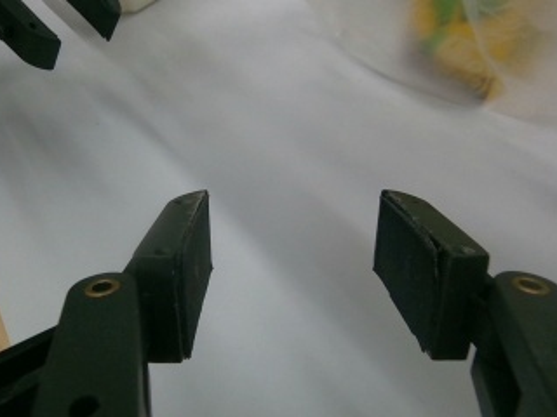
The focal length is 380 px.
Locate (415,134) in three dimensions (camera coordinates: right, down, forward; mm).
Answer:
(75, -41, 210)

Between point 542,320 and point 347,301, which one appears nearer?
point 542,320

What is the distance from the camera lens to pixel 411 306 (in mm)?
88

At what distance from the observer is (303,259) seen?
0.595 ft

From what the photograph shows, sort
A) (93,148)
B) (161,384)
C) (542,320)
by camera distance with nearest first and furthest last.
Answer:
(542,320) < (161,384) < (93,148)

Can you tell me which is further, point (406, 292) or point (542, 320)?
point (406, 292)

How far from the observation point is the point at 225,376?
0.522ft

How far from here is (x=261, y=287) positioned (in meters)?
0.177

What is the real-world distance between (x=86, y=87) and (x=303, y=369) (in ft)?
0.879

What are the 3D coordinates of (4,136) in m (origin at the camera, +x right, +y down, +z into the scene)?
(-0.207, -0.055, 0.280)

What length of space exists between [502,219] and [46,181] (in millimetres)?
266

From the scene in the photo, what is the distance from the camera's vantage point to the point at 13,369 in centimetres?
6.3

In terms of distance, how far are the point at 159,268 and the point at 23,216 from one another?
0.693 ft

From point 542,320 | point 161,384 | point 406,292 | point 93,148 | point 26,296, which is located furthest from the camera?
point 93,148

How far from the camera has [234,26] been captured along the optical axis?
0.991 ft

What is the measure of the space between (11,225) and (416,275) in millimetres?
244

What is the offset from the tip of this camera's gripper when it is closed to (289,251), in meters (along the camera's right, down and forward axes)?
(-0.002, 0.014, 0.073)

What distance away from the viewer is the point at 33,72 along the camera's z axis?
1.058 feet

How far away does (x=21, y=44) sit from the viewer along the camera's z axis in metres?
0.173

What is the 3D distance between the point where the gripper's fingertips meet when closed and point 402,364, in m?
0.078

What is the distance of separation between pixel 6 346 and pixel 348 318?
0.170 meters

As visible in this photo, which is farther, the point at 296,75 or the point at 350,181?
the point at 296,75

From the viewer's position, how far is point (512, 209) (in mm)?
175

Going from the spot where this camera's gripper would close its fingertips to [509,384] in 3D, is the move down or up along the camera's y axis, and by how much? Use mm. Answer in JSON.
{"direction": "down", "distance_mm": 24}

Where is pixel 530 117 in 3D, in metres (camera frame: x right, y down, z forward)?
(0.133, -0.048, 0.201)

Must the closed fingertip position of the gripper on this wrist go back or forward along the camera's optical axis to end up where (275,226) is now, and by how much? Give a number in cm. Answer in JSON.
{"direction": "forward", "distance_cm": 8.2}

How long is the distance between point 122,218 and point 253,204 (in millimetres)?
78
